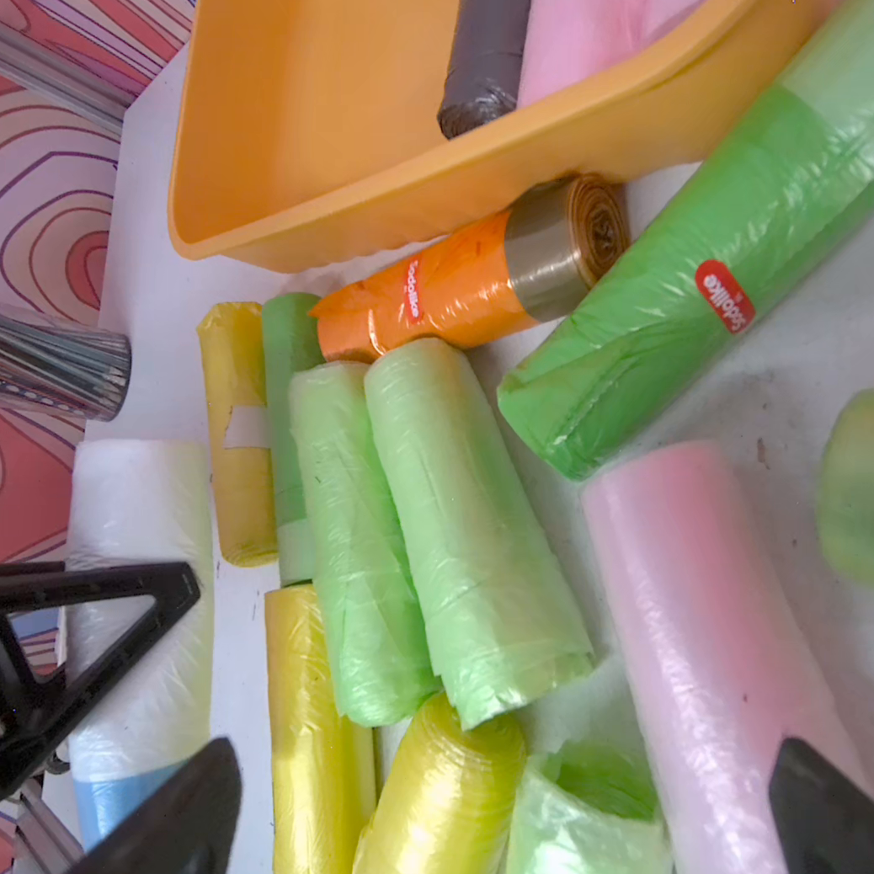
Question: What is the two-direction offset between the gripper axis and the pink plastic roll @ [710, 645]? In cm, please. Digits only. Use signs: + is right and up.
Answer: 5.3, -2.1

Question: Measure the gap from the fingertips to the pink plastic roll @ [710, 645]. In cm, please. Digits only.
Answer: 7.5

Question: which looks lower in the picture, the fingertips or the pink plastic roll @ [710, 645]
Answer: the fingertips

